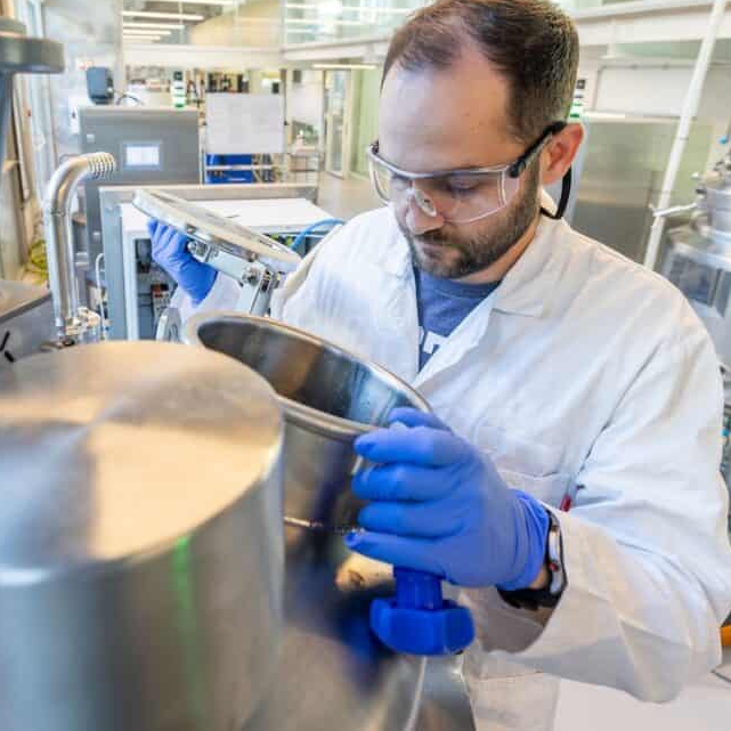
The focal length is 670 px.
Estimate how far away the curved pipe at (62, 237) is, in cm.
67.7
